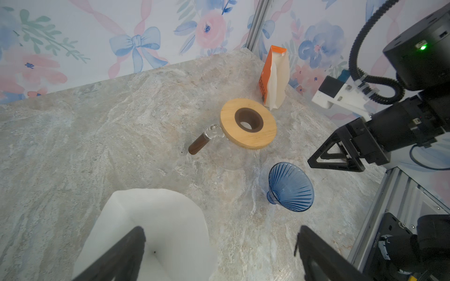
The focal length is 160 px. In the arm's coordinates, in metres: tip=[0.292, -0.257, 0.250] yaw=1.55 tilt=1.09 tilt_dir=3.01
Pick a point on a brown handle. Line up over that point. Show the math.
Brown handle: pixel (202, 141)
Going straight down, the gripper lands at: (206, 244)
Error right in the image ≈ -0.004 m
Error up in the image ≈ 0.182 m
Image right, in the arm's axes = (cos(yaw), sin(yaw)) = (cos(1.55), sin(1.55)) = (0.021, 1.000)
Image up, in the arm's axes = (-sin(yaw), cos(yaw)) = (-1.000, 0.021)
Move = error right × image right + error up × image up = -0.004 × (0.021, 1.000) + 0.182 × (-1.000, 0.021) = (-0.182, 0.000) m
Goal = tip + move = (0.292, -0.257) + (-0.182, 0.000) = (0.110, -0.257) m
Distance to move = √((-0.182)² + 0.000²) = 0.182 m
Lined up before the move (within 0.02 m)? 0.182 ≥ 0.02, so no
